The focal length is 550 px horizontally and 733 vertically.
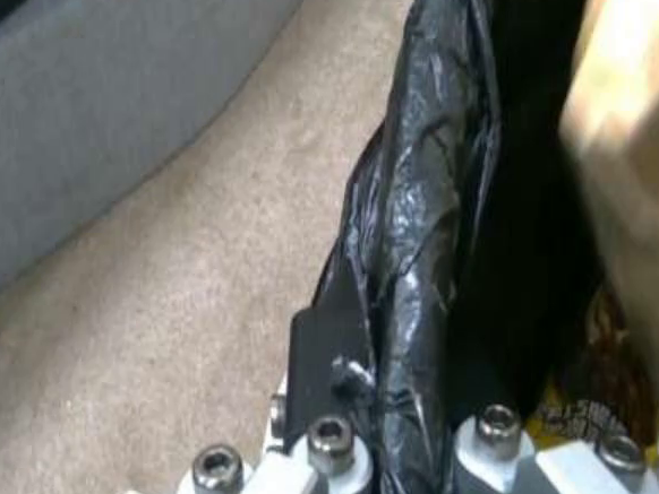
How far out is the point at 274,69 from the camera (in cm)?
65.3

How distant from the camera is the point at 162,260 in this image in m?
0.523

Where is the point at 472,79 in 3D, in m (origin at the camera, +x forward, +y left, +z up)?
(0.132, -0.033, 0.029)

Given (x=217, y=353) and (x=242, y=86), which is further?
(x=242, y=86)

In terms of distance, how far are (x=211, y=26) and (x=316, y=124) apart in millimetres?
130

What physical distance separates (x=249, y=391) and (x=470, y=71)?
0.348m

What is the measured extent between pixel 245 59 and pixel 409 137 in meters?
0.530

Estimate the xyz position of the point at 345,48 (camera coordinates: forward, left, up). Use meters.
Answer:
(0.663, -0.018, 0.173)

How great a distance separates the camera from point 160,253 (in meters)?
0.528

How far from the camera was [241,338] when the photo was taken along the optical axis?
0.472 metres

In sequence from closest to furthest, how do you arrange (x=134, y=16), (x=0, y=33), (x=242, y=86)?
(x=0, y=33), (x=134, y=16), (x=242, y=86)

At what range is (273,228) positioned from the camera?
53.0 centimetres

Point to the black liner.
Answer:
(412, 266)

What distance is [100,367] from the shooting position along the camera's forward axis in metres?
0.468

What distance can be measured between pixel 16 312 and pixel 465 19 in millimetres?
502

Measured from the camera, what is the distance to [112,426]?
17.30 inches

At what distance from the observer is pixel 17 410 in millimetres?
454

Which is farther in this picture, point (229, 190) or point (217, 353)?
point (229, 190)
